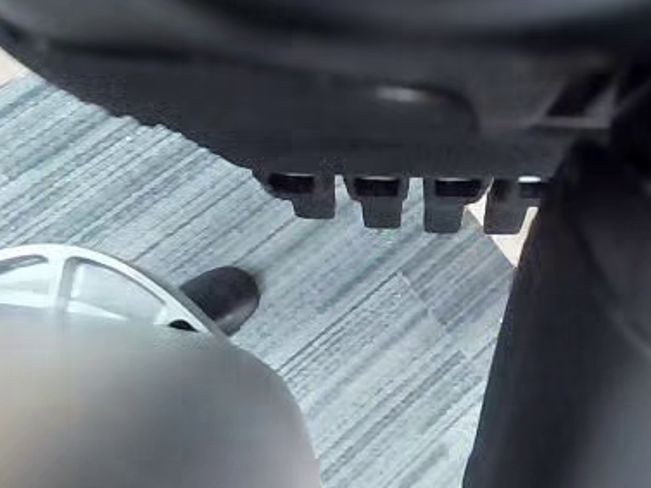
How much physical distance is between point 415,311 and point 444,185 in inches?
19.55

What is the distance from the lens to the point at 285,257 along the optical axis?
58.6cm

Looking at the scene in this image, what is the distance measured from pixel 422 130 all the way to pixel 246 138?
2.3 cm

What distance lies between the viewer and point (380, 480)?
557 millimetres

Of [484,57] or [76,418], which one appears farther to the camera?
[76,418]

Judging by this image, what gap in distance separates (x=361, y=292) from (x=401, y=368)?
0.098 meters

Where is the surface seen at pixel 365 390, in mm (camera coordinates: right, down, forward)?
(44, 165, 569)

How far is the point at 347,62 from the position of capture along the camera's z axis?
0.047m

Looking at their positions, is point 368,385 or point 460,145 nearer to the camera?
point 460,145

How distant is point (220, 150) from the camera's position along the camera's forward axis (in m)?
0.079

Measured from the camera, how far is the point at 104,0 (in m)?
0.048

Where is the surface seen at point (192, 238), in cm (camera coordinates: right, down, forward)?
(-13.7, -0.3, 58.7)

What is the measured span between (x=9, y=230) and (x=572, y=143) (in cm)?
62.7

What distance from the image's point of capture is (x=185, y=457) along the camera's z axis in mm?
144

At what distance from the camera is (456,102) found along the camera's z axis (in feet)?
0.163

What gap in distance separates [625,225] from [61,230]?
615mm

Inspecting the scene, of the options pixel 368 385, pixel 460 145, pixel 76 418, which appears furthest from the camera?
pixel 368 385

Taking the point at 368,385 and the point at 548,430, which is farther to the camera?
the point at 368,385

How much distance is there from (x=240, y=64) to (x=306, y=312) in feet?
1.762

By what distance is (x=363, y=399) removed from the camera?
56.8cm

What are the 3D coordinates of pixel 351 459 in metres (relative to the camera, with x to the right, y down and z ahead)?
(0.027, 0.240, 0.559)

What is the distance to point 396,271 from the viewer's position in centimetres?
58.9

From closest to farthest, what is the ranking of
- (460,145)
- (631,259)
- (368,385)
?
(631,259) → (460,145) → (368,385)
